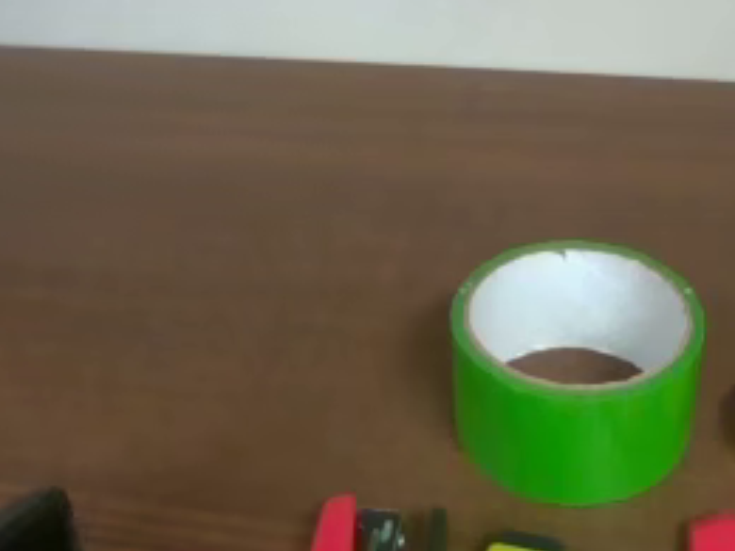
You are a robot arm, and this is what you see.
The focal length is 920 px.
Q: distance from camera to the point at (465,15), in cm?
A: 59.6 cm
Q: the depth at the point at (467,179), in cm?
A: 50.2 cm
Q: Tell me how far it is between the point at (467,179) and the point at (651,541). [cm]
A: 25.1 cm
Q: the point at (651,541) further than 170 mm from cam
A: Yes
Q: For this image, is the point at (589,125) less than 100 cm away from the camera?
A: Yes
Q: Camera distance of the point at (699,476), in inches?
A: 12.5 in
